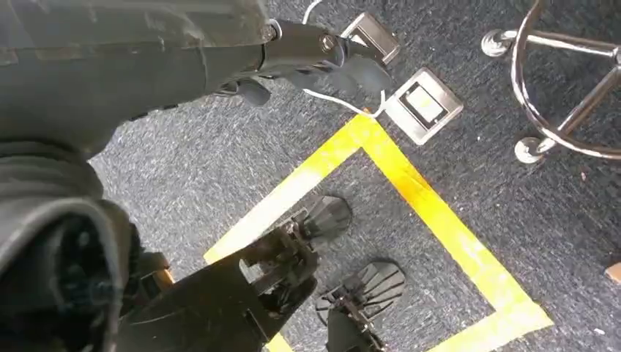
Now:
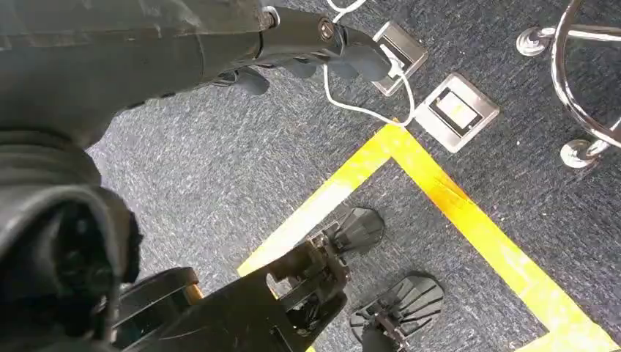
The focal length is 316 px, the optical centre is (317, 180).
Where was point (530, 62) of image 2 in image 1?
[493, 62]
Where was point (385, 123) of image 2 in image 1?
[356, 113]
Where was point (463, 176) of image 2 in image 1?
[428, 167]
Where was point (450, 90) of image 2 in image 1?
[418, 84]
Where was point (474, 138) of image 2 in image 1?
[439, 132]
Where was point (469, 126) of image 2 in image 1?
[435, 120]
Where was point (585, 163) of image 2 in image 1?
[535, 159]
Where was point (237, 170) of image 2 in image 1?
[205, 155]
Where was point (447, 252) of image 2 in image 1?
[410, 239]
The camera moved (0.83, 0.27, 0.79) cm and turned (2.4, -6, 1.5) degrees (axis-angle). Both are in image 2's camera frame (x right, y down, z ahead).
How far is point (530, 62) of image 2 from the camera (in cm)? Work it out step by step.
Same point in image 1: (493, 62)
Lens distortion: small
Corrected for the turn = (493, 62) rotated by (-2.4, 6, -1.5) degrees = (533, 64)
Shift in x = 533 − 530 = 3 px, too small to triangulate
Depth ≈ 61.3 cm
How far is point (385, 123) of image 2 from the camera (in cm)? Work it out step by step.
Same point in image 1: (356, 113)
Lens distortion: small
Corrected for the turn = (356, 113) rotated by (-2.4, 6, -1.5) degrees = (388, 124)
Shift in x = 388 − 385 = 3 px, too small to triangulate
Depth ≈ 73.5 cm
